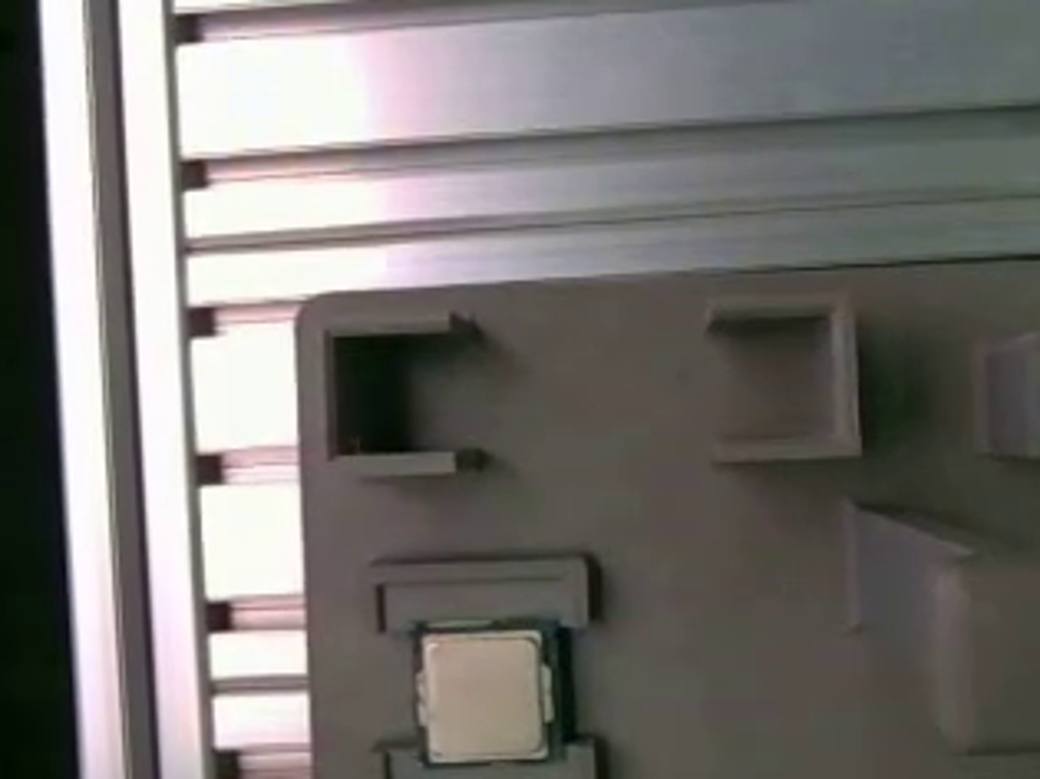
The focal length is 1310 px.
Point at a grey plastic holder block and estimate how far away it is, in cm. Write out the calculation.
Location: (417, 595)
Edges: (375, 597), (593, 589)
Size in pixels = √((593 - 375)² + (597 - 589)²) = 218 px
Real size ≈ 5.6 cm
Distance = focal length × real size / size in pixels = 1310 × 5.6 / 218 = 33.7 cm
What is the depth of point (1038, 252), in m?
0.343
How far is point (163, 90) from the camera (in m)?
0.353
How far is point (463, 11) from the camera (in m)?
0.351
